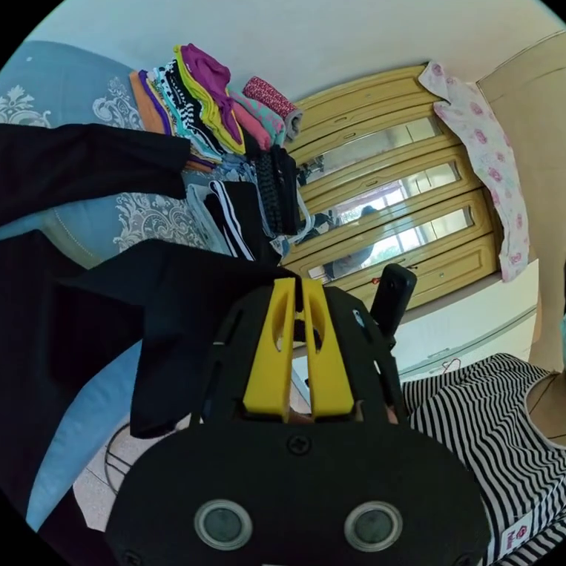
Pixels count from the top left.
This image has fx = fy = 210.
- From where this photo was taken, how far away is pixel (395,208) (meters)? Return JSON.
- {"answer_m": 1.371}
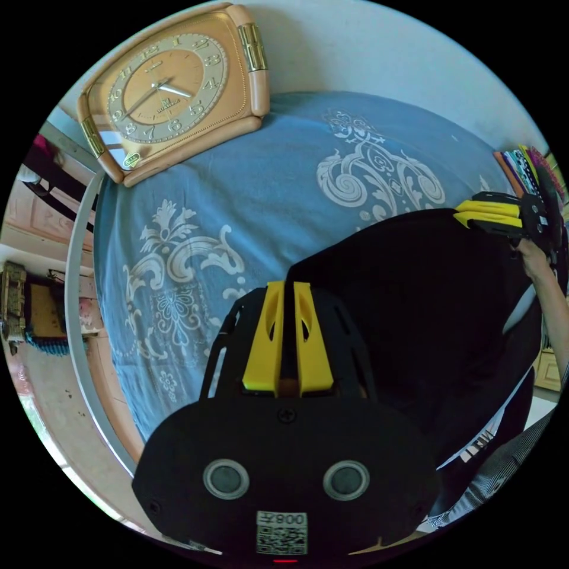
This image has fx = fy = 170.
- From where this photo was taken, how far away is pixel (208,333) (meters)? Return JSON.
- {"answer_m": 0.213}
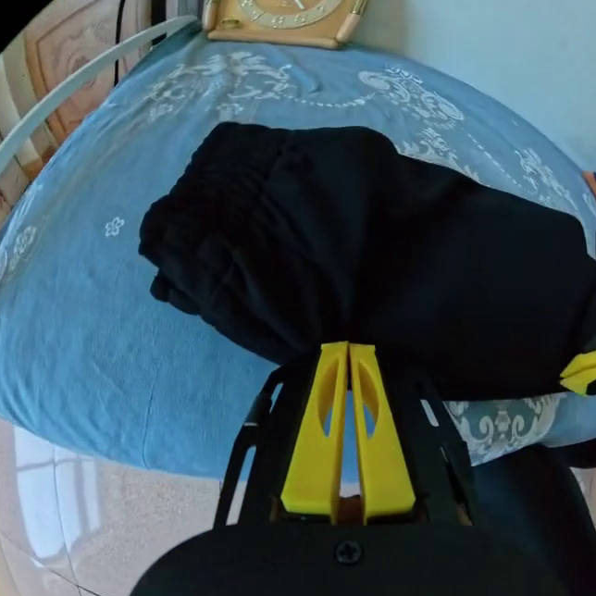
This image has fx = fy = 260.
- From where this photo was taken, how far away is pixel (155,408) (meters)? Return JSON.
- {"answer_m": 0.177}
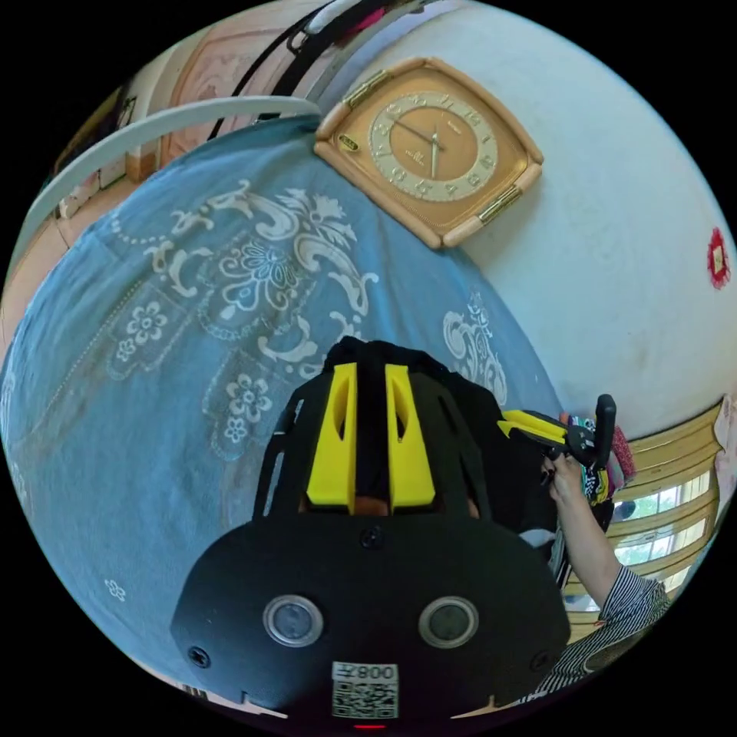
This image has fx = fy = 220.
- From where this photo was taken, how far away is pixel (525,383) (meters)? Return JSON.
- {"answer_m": 0.546}
